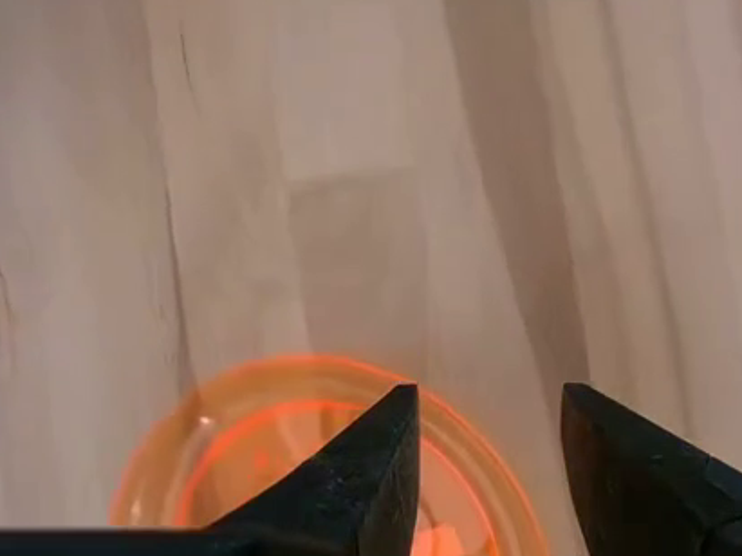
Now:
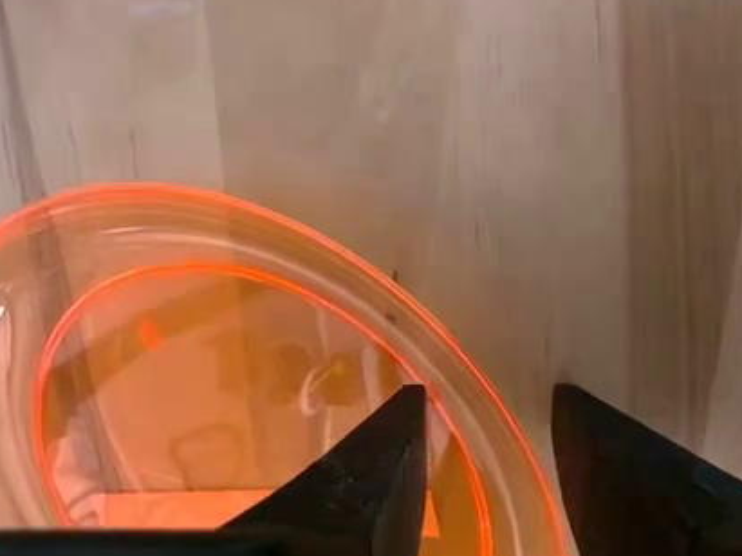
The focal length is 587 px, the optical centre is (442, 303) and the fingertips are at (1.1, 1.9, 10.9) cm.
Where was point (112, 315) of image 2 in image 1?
[241, 451]
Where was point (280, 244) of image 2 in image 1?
[346, 379]
